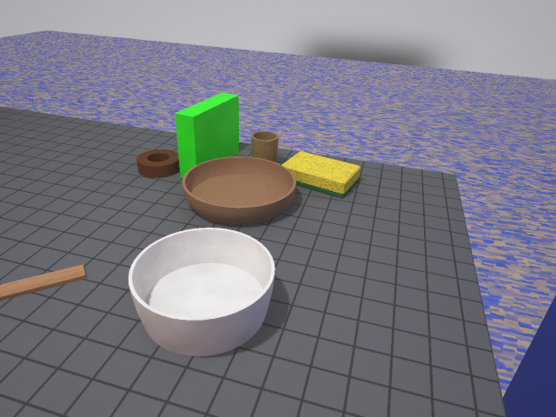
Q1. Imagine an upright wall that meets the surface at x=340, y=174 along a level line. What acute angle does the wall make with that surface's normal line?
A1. 0 deg

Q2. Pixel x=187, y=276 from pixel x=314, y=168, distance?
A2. 10 inches

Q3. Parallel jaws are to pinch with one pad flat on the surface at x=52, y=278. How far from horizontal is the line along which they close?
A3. 89 deg

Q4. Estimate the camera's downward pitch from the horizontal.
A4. 31 deg

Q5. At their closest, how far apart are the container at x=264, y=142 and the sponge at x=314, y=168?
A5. 1 inch

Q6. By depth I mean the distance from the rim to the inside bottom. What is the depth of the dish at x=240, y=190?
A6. 1 inch

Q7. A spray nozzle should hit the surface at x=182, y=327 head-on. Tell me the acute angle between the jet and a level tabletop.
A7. 4 deg

